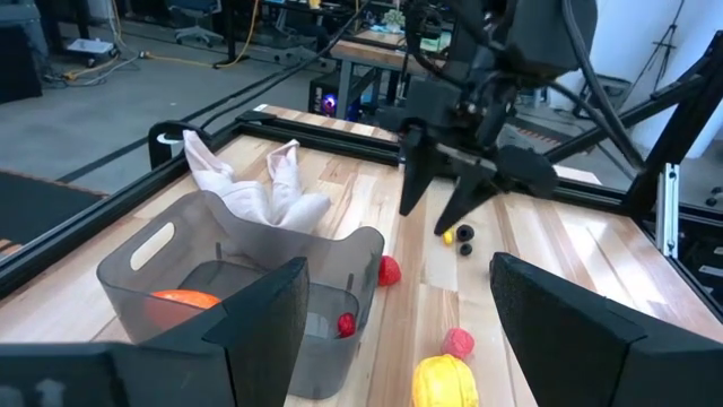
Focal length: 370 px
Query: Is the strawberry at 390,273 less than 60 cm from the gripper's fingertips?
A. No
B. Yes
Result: B
